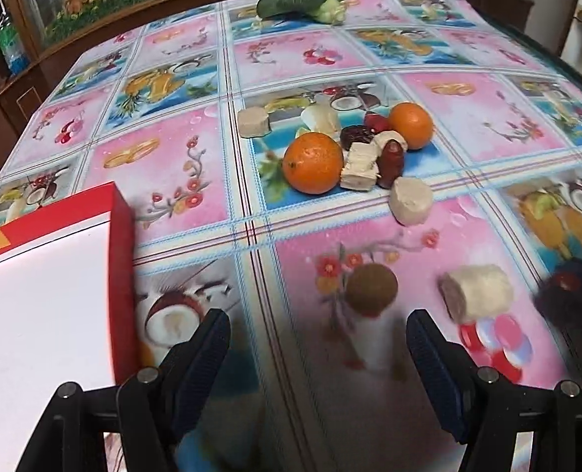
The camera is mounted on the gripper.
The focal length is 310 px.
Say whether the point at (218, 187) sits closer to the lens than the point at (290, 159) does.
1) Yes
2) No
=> 2) No
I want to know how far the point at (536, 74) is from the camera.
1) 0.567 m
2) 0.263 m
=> 2) 0.263 m
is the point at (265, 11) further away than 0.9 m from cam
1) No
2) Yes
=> 1) No
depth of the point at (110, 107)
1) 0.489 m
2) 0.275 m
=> 2) 0.275 m
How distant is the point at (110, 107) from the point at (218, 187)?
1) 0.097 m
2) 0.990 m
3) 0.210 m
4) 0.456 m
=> 3) 0.210 m
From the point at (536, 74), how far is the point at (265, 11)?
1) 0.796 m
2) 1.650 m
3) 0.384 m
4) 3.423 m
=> 3) 0.384 m
